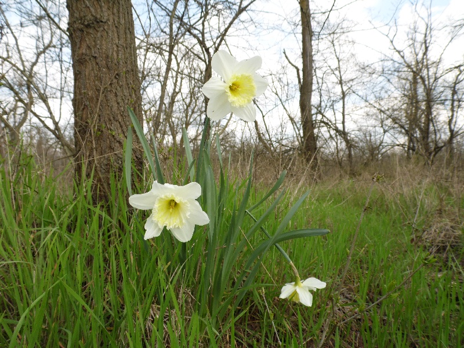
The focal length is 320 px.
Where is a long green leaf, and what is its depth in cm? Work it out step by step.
Position in the image: (129, 160)
Edge pixels: (129, 126), (129, 195)
Size in pixels = 195 − 126 = 69 px
True size ≈ 9.0 cm
Depth = focal length × true size ÷ size in pixels = 320 × 9.0 ÷ 69 = 41.7 cm
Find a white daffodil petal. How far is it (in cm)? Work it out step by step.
Position in the image: (224, 64)
Edge pixels: (217, 51), (229, 78)
Size in pixels = √((229 − 217)² + (78 − 51)²) = 30 px
True size ≈ 3.6 cm
Depth = focal length × true size ÷ size in pixels = 320 × 3.6 ÷ 30 = 38.4 cm
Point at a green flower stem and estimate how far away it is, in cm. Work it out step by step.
Position in the image: (277, 247)
Edge pixels: (246, 210), (299, 278)
Size in pixels = √((299 − 246)² + (278 − 210)²) = 86 px
True size ≈ 10.4 cm
Depth = focal length × true size ÷ size in pixels = 320 × 10.4 ÷ 86 = 38.7 cm
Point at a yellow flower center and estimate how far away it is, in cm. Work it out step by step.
Position in the image: (170, 211)
Edge pixels: (153, 210), (188, 213)
Size in pixels = √((188 − 153)² + (213 − 210)²) = 35 px
True size ≈ 4.1 cm
Depth = focal length × true size ÷ size in pixels = 320 × 4.1 ÷ 35 = 37.5 cm
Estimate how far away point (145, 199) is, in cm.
37.6
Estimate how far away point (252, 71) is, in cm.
41.5
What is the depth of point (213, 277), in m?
0.427
